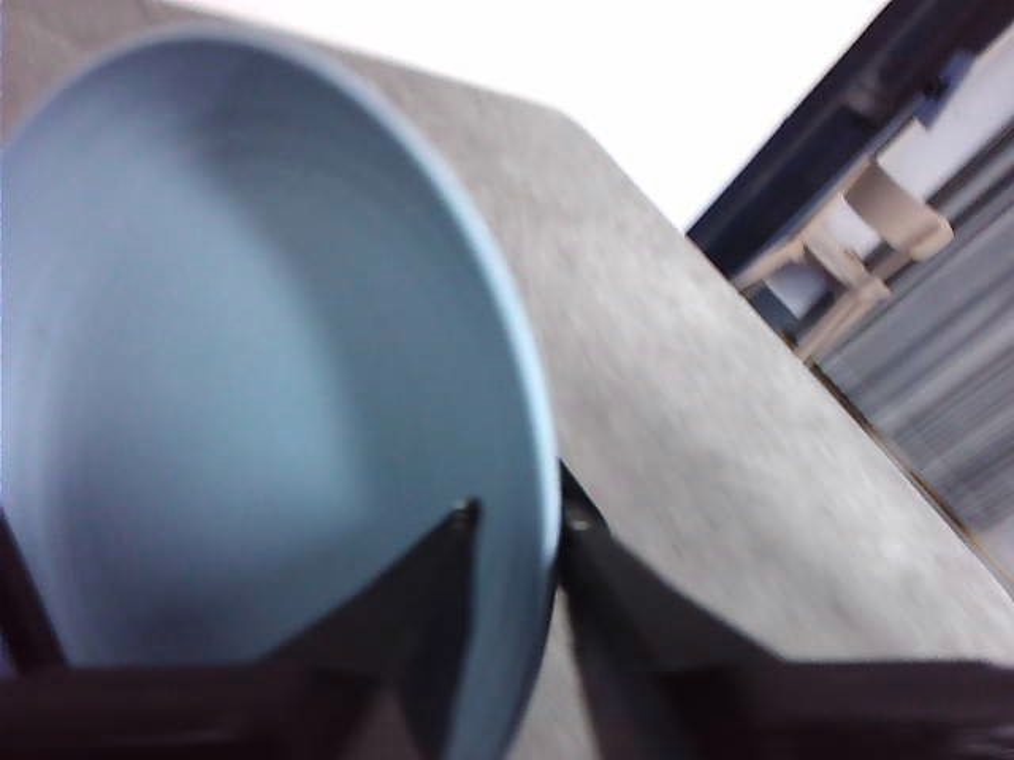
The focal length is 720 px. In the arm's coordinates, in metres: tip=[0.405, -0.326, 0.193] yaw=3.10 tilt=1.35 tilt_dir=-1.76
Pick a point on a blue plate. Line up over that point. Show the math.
Blue plate: at (270, 349)
Going straight down, the gripper lands at: (469, 613)
Offset right in the picture ~ -0.052 m
Offset up in the picture ~ 0.066 m
Picture right, in the arm's axes = (cos(yaw), sin(yaw)) = (cos(3.10), sin(3.10)) = (-0.999, 0.042)
Picture up, in the arm's axes = (-sin(yaw), cos(yaw)) = (-0.042, -0.999)
Move = offset right * picture right + offset up * picture up = -0.052 * (-0.999, 0.042) + 0.066 * (-0.042, -0.999) = (0.049, -0.068) m
New position = tip + move = (0.405, -0.326) + (0.049, -0.068) = (0.454, -0.394) m
Length of the move = sqrt(0.049**2 + (-0.068)**2) = 0.084 m
Already lined up (within 0.02 m)? 0.084 >= 0.02, so no
